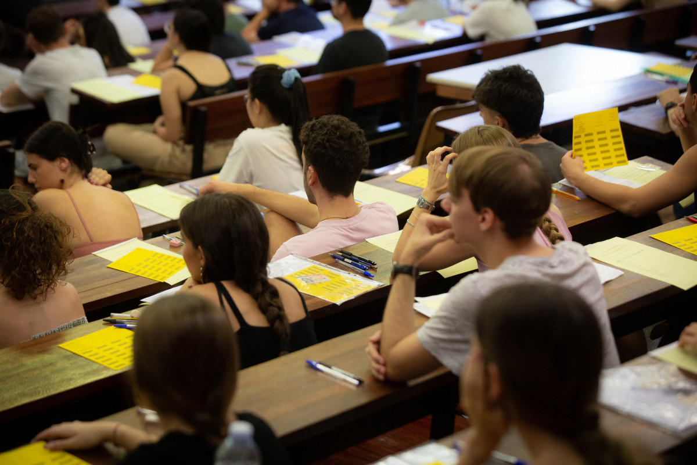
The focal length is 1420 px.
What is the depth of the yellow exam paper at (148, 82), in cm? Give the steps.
Endpoints: (133, 80), (161, 87)
Real span ≈ 19.2 cm
Span in pixels = √((161 - 133)² + (87 - 80)²) = 29 px
Depth = focal length · real span / span in pixels = 1420 · 19.2 / 29 = 940.1 cm
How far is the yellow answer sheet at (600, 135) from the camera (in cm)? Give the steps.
Endpoints: (590, 112), (601, 169)
Real span ≈ 23.8 cm
Span in pixels = √((601 - 590)² + (169 - 112)²) = 58 px
Depth = focal length · real span / span in pixels = 1420 · 23.8 / 58 = 582.7 cm
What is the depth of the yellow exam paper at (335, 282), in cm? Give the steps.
Endpoints: (283, 277), (376, 286)
Real span ≈ 27.7 cm
Span in pixels = √((376 - 283)² + (286 - 277)²) = 93 px
Depth = focal length · real span / span in pixels = 1420 · 27.7 / 93 = 422.9 cm
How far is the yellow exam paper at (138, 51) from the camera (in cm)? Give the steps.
Endpoints: (126, 50), (151, 50)
Real span ≈ 20.9 cm
Span in pixels = 151 - 126 = 25 px
Depth = focal length · real span / span in pixels = 1420 · 20.9 / 25 = 1187.1 cm
